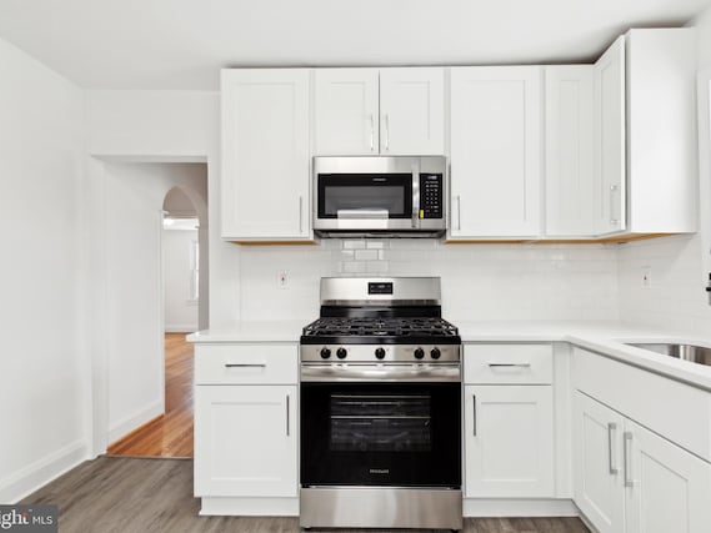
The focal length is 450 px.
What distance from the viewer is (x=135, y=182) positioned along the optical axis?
11.5 feet

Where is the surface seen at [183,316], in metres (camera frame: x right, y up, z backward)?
(-3.57, -1.04, -9.43)

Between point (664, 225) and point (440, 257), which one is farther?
point (440, 257)

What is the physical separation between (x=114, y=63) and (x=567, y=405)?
3064 mm

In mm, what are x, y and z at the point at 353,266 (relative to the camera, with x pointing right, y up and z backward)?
(-14, 0, -2830)

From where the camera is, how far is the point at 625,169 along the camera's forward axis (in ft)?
7.02

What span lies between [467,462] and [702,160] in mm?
1783

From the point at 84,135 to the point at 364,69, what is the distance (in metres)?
1.90

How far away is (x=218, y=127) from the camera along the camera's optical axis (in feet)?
9.70

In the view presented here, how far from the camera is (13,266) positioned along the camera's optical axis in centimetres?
243

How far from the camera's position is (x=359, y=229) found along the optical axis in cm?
245

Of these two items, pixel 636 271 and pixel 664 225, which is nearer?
pixel 664 225

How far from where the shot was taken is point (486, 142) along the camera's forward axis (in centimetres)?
245

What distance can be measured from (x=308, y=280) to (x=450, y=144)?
3.92 feet

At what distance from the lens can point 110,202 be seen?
3.18 m

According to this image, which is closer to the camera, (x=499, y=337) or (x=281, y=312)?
(x=499, y=337)

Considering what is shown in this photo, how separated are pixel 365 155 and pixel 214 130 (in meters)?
1.12

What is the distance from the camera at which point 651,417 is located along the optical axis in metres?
1.49

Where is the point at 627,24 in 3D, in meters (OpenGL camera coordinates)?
(1.33, 1.18, -2.13)

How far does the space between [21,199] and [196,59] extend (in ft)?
3.98

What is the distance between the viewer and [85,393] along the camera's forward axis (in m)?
3.00
